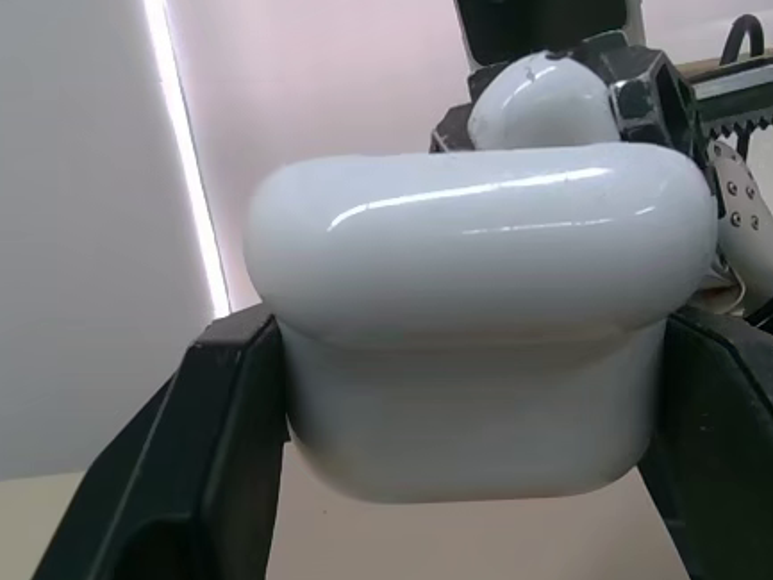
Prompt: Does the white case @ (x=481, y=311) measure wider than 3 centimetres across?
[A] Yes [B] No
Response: [A] Yes

